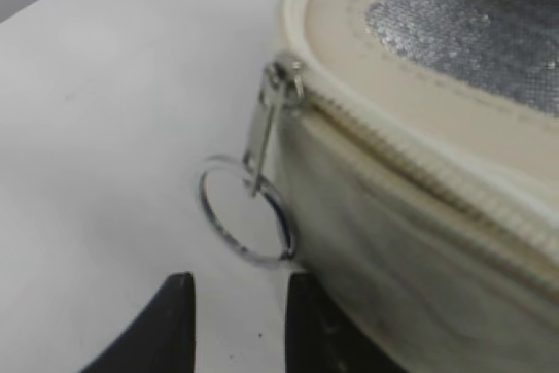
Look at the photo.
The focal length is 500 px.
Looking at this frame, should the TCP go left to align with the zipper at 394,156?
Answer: No
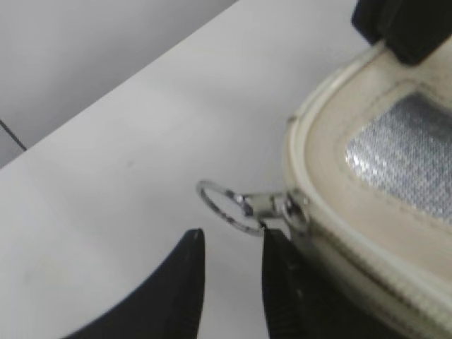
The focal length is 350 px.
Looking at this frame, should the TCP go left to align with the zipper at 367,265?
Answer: No
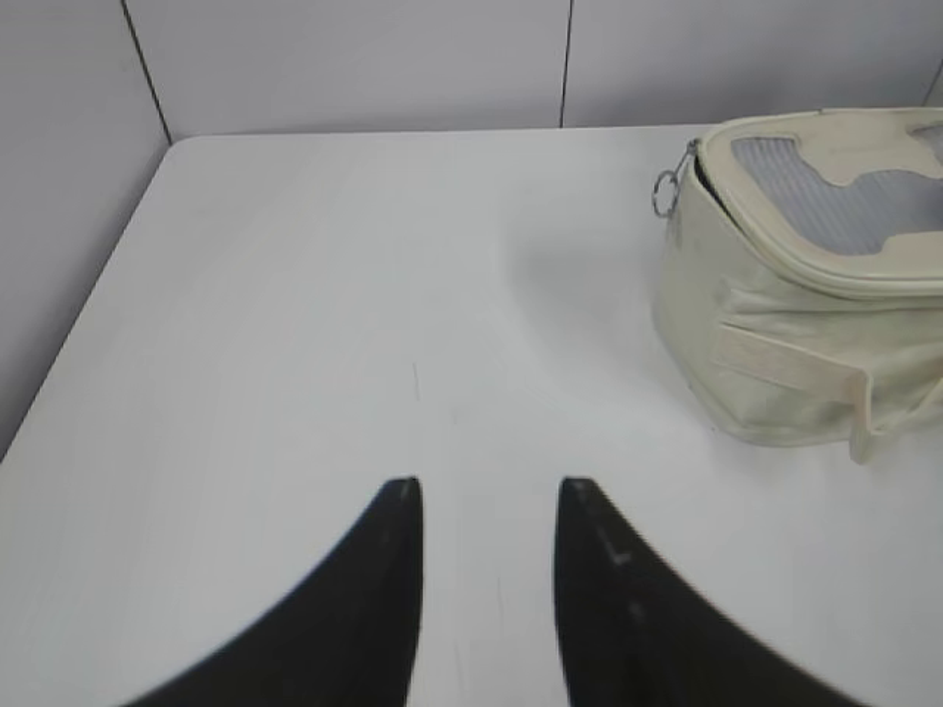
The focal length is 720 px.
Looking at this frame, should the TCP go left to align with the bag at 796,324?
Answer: No
